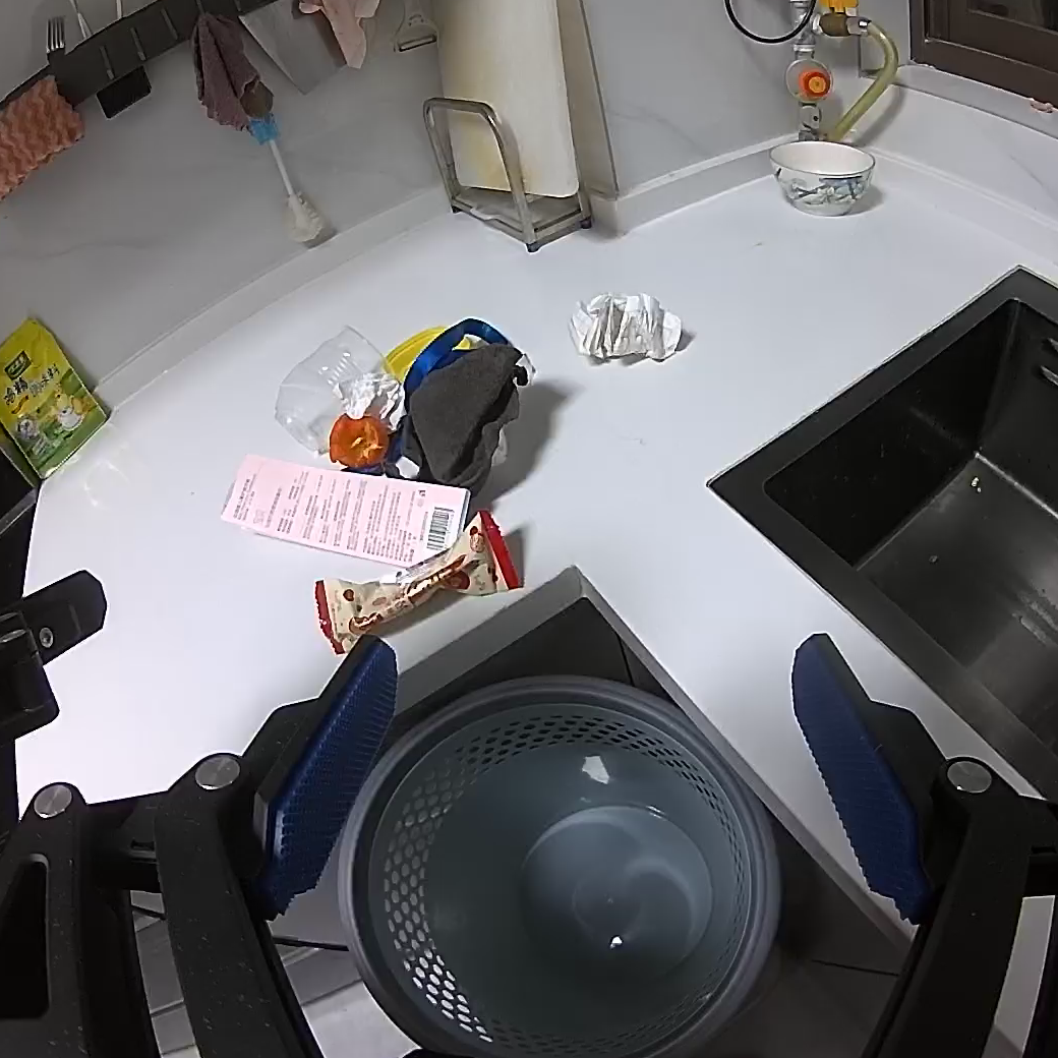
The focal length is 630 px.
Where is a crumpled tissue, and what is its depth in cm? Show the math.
Position in the image: (625, 329)
Endpoints: (569, 329), (683, 325)
Span in pixels = √((683 − 569)² + (329 − 325)²) = 114 px
Physical span ≈ 8.7 cm
Depth = focal length × physical span ÷ span in pixels = 630 × 8.7 ÷ 114 = 48.1 cm
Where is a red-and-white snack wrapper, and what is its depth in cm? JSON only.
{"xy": [419, 583], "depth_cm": 33.6}
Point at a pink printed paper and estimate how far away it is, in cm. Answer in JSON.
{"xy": [348, 512], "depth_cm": 39.2}
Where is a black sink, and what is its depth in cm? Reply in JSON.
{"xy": [1050, 517], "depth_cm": 53.3}
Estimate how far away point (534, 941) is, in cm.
46.6
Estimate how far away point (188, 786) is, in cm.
6.5
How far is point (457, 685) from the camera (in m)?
0.383
